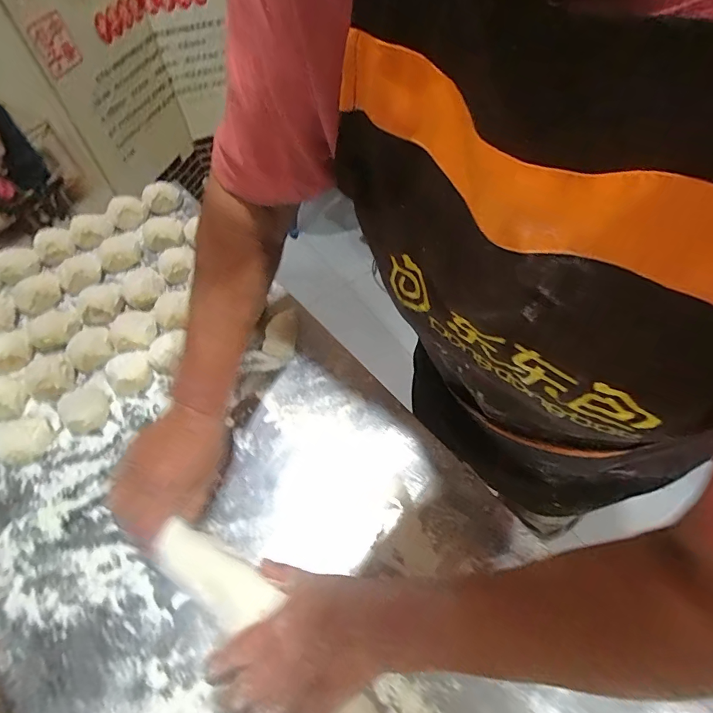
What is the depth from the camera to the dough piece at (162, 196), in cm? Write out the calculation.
Opposite edges: (141, 198), (182, 198)
Real size across the line of sight: about 6.2 cm
Apparent size = 182 - 141 = 41 px
Focal length: about 440 px
Distance from the camera = focal length * real size / apparent size = 440 * 6.2 / 41 = 66.5 cm
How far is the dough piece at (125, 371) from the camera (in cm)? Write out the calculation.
Opposite edges: (104, 372), (152, 372)
Real size across the line of sight: about 5.7 cm
Apparent size = 152 - 104 = 48 px
Distance from the camera = focal length * real size / apparent size = 440 * 5.7 / 48 = 52.2 cm
